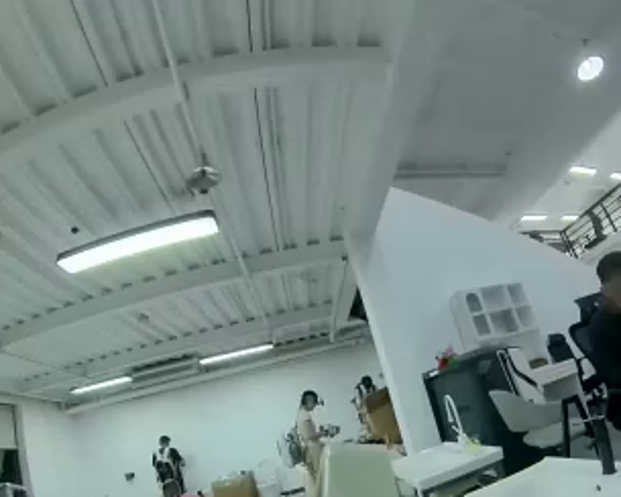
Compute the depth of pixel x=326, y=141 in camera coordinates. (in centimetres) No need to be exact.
224 cm from the camera.
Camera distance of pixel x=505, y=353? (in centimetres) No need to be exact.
About 181 cm from the camera.
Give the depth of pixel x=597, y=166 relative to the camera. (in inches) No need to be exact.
Approximately 230 in.
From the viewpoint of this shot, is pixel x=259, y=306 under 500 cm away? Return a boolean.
True
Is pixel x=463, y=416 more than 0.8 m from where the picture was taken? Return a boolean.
True
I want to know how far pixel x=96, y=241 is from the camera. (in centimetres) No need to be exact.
Pixel x=96, y=241 sits about 207 cm away.
